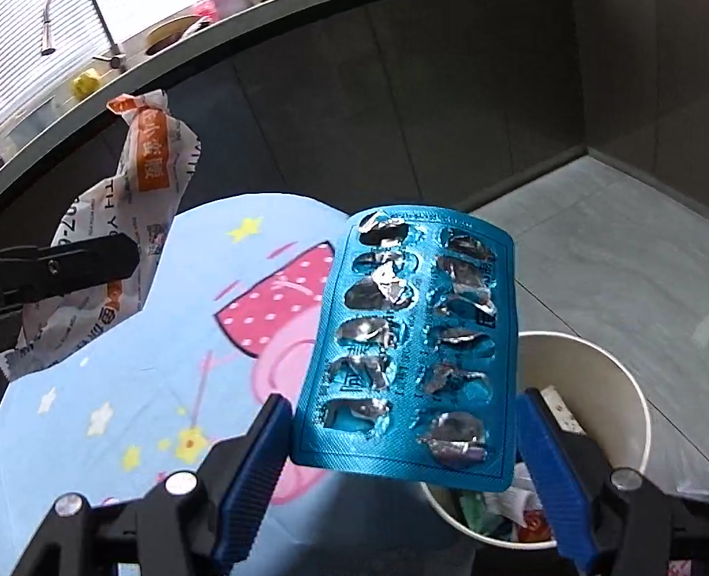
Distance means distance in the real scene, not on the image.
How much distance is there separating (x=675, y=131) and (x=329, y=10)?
100.2 centimetres

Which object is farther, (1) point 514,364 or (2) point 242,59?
(2) point 242,59

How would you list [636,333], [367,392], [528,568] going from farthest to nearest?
[636,333] → [528,568] → [367,392]

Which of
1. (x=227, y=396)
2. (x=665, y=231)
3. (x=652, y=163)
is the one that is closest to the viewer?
(x=227, y=396)

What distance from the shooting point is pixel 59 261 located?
12.8cm

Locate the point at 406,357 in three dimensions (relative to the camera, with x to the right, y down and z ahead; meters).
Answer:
(0.015, 0.020, 0.119)

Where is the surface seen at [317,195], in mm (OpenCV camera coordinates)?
(-99, -241, 1081)

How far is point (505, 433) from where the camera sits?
4.33 inches

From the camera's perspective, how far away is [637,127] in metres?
1.03

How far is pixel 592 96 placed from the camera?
1.14m

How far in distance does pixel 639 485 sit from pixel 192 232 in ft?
1.81

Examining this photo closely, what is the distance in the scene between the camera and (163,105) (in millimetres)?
163

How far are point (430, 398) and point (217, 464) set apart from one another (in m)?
0.06

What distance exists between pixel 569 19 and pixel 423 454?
4.650 ft

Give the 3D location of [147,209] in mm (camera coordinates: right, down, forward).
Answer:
(-87, -32, 158)

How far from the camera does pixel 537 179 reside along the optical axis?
1322 mm

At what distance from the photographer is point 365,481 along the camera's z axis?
0.24m

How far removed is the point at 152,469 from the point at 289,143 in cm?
85.6

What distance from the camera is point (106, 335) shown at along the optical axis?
43.3cm

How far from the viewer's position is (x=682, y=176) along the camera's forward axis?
943 mm

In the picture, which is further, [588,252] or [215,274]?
[588,252]

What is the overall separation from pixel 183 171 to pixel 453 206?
3.875ft

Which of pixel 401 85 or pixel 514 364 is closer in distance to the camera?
pixel 514 364
